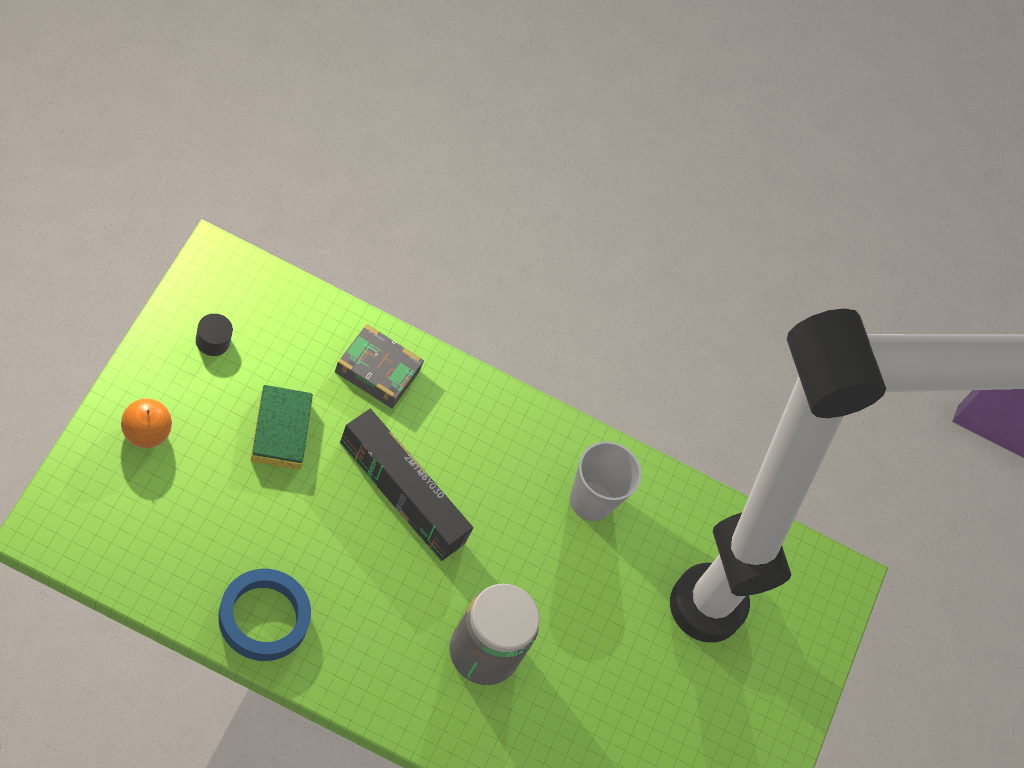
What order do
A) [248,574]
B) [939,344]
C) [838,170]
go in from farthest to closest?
[838,170]
[248,574]
[939,344]

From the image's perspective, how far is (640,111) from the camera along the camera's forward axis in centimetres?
375.3

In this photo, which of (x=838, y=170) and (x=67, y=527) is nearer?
(x=67, y=527)

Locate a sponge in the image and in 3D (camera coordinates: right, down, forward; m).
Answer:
(281, 427), at (-0.279, 0.053, 2.431)

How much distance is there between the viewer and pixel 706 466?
3.433m

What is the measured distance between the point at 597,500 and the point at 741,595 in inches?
8.45

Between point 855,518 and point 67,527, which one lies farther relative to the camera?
point 855,518

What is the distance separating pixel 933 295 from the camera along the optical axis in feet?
12.167

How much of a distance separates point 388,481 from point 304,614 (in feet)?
0.644

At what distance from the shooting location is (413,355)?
8.247 ft

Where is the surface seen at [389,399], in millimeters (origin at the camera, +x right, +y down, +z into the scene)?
(-152, 19, 2490)

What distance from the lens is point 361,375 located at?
97.80 inches

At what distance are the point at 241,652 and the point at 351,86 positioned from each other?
1.572m

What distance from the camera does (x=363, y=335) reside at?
2511mm

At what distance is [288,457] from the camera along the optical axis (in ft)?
7.922

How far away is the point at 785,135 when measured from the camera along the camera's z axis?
3804 millimetres

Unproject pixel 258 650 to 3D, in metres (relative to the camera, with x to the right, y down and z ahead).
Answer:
(-0.290, 0.305, 2.297)

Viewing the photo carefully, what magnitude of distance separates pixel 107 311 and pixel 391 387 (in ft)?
3.233
